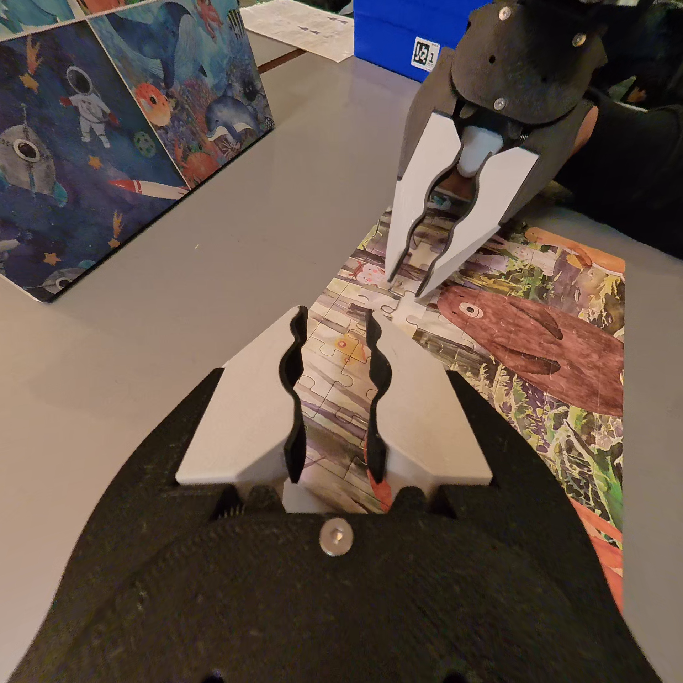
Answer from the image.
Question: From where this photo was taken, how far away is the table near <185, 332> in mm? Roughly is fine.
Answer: 195

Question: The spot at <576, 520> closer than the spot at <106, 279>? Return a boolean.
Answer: True

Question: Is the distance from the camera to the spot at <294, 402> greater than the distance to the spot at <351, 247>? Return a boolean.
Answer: False

